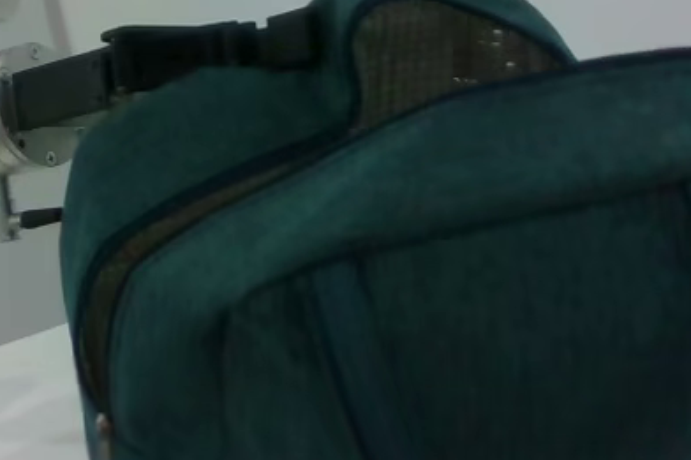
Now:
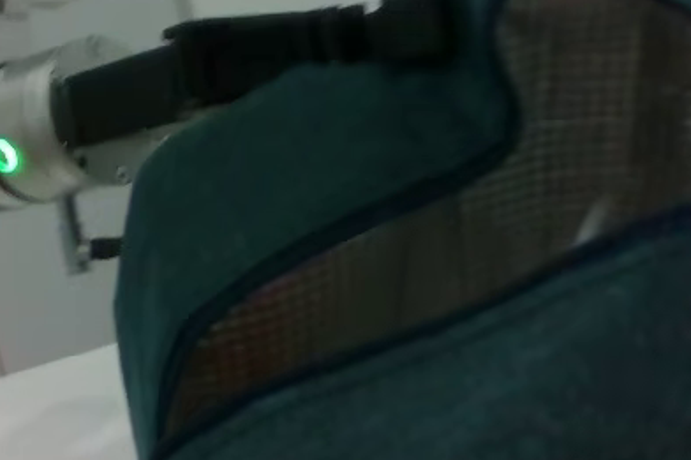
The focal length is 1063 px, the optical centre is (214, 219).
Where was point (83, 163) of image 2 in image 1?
[22, 145]
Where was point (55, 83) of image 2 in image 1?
[3, 78]
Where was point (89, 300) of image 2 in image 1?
out of view
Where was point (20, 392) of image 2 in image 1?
out of view
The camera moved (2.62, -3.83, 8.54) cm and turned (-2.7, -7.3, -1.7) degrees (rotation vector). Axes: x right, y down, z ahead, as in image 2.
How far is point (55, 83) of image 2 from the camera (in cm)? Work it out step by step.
Match in image 1: (3, 78)
Lens distortion: small
With the camera's turn undone = (3, 78) rotated by (2.7, 7.3, 1.7) degrees = (145, 25)
Shift in x = 145 - 55 = 90 px
Pixels from centre = 145 - 214 = -69 px
Depth = (focal length * move right - pixels from centre * move ahead) / shift = (1063 * 2.62 - (-69) * 8.54) / 90 = (2785.06 - (-589.26)) / 90 = 3374.32 / 90 = 37.5 cm
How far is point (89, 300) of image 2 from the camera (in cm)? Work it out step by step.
Match in image 1: out of view, so can't triangulate
Estimated depth: about 152.6 cm
